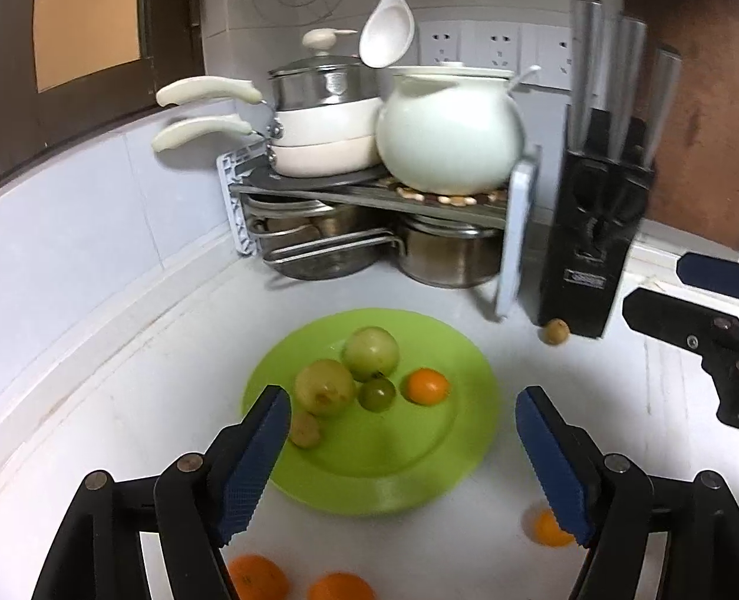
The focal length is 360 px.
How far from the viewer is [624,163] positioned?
229mm

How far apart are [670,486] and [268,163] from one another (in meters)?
0.54

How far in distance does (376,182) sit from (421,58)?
228 millimetres

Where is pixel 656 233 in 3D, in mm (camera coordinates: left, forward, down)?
(-412, 398, -97)

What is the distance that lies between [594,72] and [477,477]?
319 millimetres

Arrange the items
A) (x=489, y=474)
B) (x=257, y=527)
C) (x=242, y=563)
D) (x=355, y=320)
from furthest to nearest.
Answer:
(x=355, y=320)
(x=489, y=474)
(x=257, y=527)
(x=242, y=563)

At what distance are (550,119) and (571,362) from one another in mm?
323

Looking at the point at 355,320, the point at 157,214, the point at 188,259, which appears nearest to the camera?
the point at 355,320

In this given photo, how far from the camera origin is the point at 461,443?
0.841 feet

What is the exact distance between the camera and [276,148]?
41.5 cm

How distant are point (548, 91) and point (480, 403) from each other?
40.6 cm

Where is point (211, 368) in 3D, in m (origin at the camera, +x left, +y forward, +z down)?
(0.172, 0.363, 0.073)

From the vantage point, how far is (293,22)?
40.5 centimetres

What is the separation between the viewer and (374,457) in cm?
26.3

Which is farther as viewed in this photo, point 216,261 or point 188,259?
point 216,261

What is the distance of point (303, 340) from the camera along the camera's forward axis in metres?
0.36

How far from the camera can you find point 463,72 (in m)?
0.26

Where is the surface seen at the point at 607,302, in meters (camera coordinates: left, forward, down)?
(-0.246, 0.318, 0.003)

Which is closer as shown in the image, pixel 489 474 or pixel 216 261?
pixel 489 474

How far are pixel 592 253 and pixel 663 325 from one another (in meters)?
0.24

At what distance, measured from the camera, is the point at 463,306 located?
0.41 m

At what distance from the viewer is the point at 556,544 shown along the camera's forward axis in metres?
0.18
